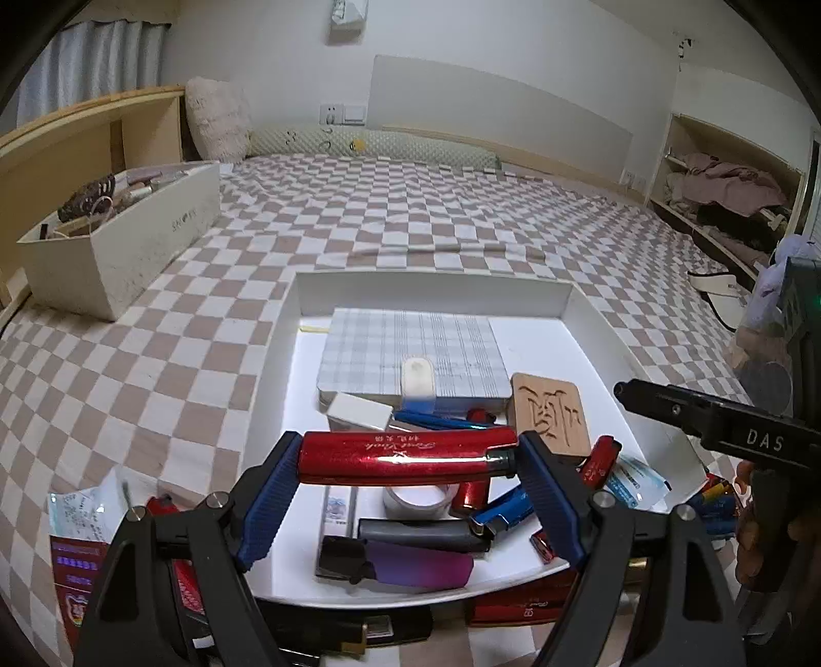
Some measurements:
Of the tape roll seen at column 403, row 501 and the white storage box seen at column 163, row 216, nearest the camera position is the tape roll.
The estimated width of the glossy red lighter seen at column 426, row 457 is 1.9 cm.
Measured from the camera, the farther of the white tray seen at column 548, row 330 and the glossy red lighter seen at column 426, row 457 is the white tray.
